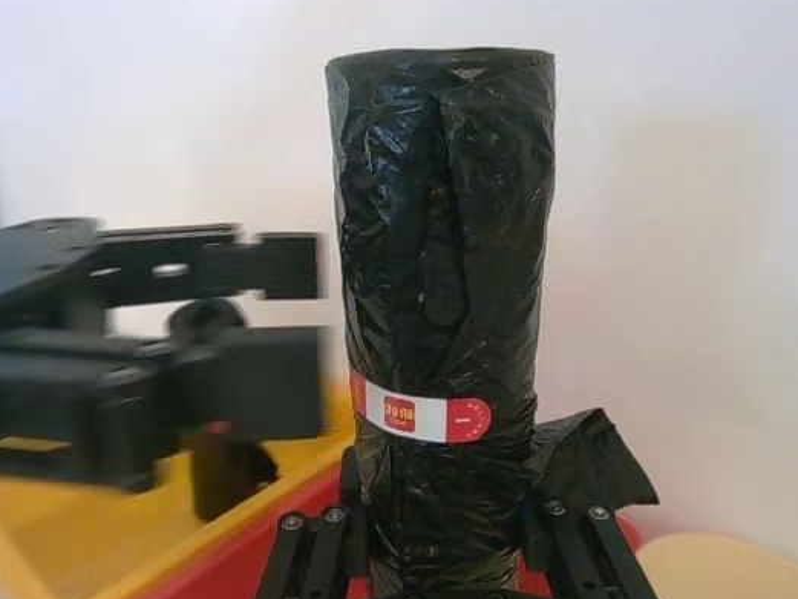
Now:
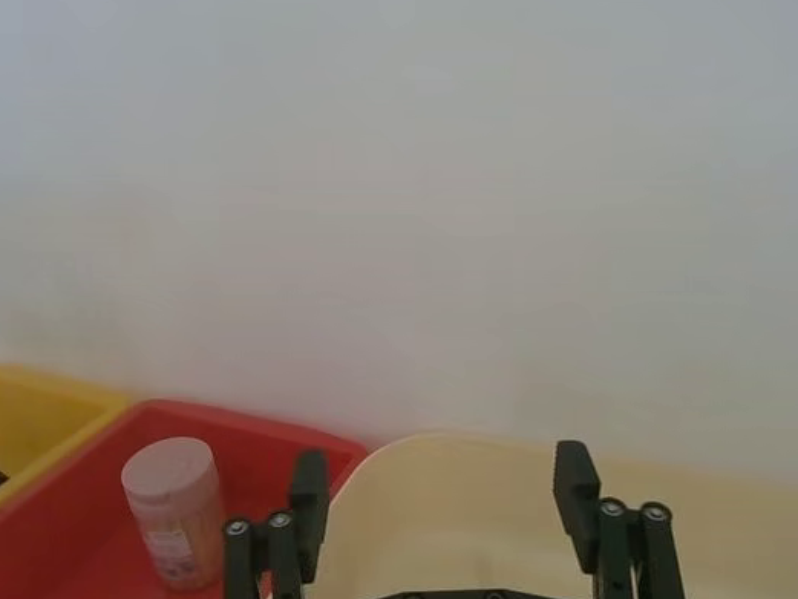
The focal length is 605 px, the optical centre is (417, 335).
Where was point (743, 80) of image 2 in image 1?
out of view
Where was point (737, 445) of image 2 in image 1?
out of view
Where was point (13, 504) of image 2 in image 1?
[299, 498]
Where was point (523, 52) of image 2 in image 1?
out of view
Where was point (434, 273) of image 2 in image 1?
[769, 378]
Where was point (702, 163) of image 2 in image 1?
out of view
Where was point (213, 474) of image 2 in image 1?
hidden
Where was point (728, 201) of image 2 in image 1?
out of view
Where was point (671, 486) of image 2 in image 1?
out of view
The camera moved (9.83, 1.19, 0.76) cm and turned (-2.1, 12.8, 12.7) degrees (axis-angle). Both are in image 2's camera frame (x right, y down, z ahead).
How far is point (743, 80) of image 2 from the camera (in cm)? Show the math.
Match in image 1: out of view, so can't triangulate
Depth ~ 23.4 cm
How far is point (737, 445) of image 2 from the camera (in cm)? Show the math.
Match in image 1: out of view, so can't triangulate
Depth ~ 31.7 cm
